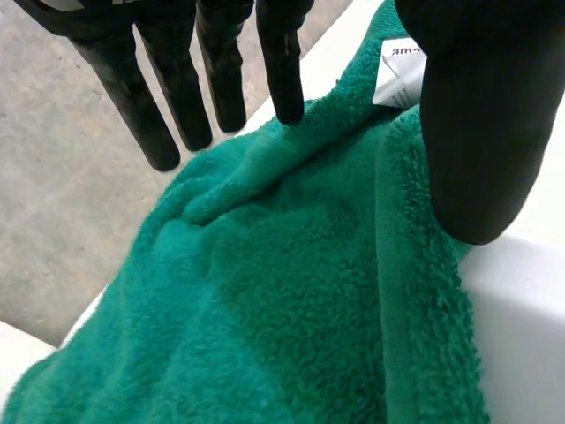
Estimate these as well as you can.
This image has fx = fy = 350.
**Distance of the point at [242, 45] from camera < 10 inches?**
no

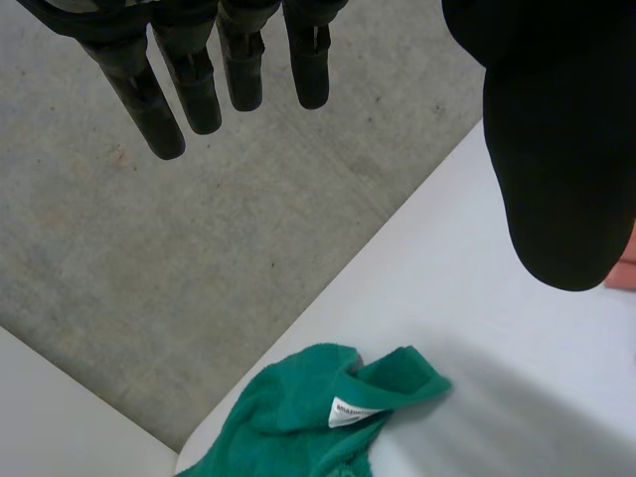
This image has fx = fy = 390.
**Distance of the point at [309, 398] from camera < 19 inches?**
yes

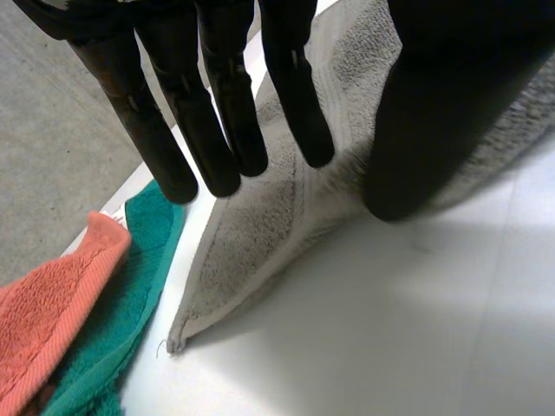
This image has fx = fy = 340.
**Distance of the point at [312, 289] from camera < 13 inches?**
yes

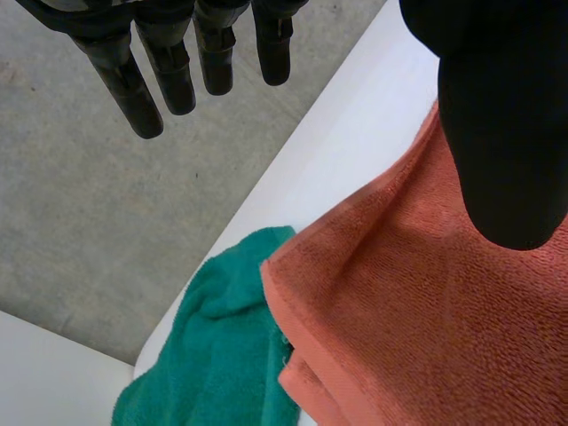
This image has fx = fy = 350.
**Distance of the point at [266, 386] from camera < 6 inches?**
no

